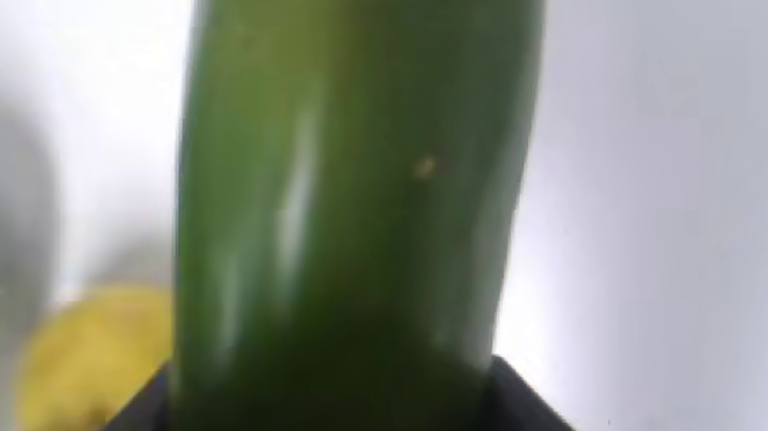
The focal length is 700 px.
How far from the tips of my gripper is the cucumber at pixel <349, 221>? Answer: Close to 5.3 centimetres.
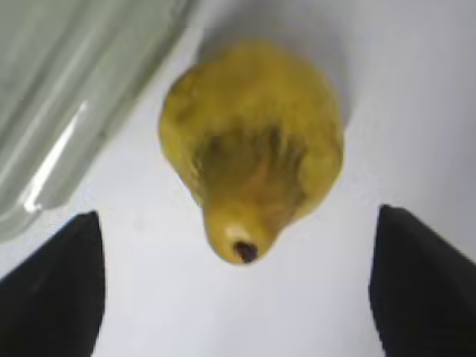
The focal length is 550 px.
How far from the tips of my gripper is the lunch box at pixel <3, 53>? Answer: Close to 11.2 centimetres.
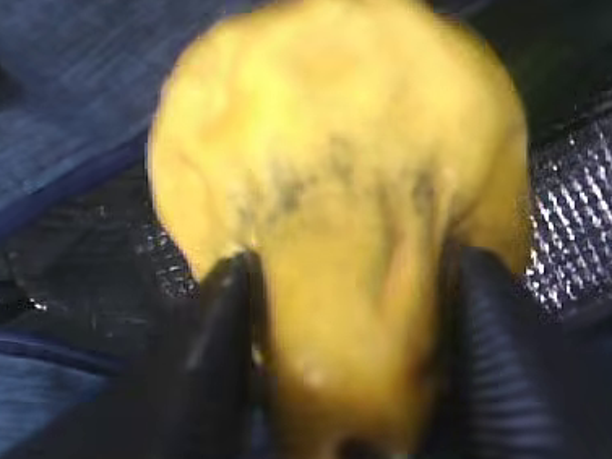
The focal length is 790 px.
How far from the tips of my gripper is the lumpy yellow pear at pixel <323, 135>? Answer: Close to 3.1 centimetres.
